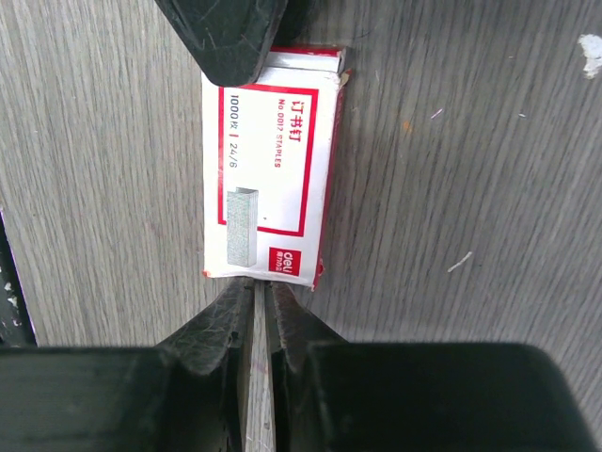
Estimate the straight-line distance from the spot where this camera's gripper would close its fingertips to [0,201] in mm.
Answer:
109

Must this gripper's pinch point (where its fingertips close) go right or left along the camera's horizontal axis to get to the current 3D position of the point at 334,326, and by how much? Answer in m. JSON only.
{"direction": "right", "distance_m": 0.028}

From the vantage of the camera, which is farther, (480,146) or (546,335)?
(546,335)

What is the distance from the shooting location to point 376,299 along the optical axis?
0.481 ft

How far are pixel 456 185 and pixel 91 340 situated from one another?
16.6 centimetres

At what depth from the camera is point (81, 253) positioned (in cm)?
15.8

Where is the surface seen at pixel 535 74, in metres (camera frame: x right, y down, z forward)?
(0.060, -0.039, 0.110)

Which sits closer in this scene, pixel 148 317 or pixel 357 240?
pixel 357 240

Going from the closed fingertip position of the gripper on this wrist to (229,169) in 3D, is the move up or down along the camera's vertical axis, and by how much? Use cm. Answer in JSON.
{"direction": "up", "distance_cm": 3.6}

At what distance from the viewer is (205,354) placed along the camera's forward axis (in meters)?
0.072

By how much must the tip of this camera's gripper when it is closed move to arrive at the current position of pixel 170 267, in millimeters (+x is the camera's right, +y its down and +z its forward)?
(-35, -4, 6)

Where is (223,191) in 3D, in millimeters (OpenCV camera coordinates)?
(-23, -10, 118)

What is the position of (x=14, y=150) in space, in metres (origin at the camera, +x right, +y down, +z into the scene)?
(-0.106, -0.028, 0.141)

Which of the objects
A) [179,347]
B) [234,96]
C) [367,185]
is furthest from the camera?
[367,185]

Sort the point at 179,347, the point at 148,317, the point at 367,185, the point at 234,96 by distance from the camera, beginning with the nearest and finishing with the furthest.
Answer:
the point at 179,347 → the point at 234,96 → the point at 367,185 → the point at 148,317

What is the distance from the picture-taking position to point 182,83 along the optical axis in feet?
0.403

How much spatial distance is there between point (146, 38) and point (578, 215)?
0.137 metres

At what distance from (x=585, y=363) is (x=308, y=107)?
0.129 m

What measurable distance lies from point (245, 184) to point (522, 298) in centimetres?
9.7

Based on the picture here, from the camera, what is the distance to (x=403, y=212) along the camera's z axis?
0.430 ft

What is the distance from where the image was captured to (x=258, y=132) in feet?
0.358

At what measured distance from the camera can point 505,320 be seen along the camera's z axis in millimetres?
143

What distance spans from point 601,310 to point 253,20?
0.446 ft

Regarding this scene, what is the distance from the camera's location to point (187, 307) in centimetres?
16.2

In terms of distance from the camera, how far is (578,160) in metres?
0.118

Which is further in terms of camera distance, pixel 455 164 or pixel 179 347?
pixel 455 164

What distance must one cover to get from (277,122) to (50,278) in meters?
0.128
